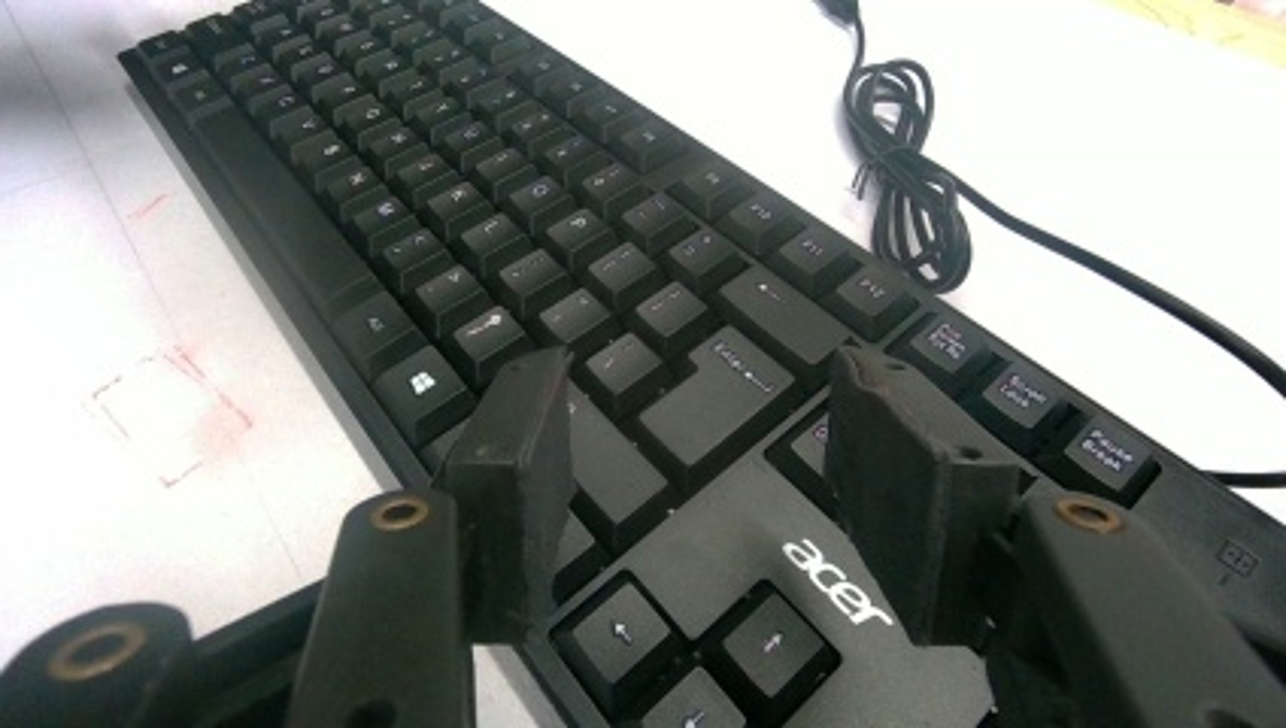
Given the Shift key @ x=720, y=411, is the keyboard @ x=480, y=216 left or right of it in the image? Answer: left
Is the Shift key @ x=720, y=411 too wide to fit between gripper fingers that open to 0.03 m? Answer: no
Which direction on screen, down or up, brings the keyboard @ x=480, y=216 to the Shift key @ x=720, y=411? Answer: down
